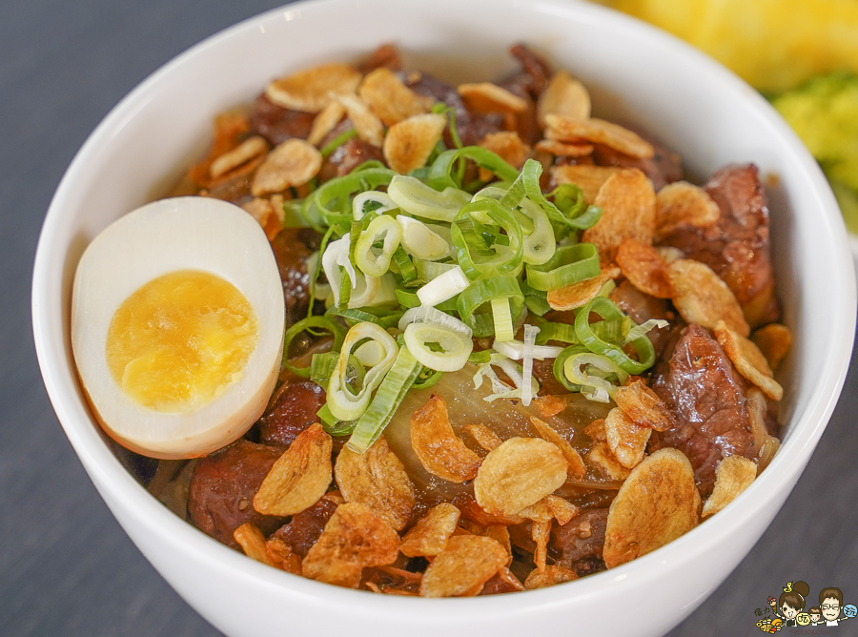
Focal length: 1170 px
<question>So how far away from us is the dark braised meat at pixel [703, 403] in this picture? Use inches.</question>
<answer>~9.1 in</answer>
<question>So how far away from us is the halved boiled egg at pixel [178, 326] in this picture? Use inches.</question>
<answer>~9.2 in</answer>
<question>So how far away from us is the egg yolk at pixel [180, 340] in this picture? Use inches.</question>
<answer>~9.1 in</answer>
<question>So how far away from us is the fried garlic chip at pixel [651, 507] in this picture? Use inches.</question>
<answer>~8.6 in</answer>
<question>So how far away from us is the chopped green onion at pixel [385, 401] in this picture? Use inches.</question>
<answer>~8.9 in</answer>
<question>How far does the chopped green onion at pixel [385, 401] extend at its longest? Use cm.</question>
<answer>~2.2 cm</answer>
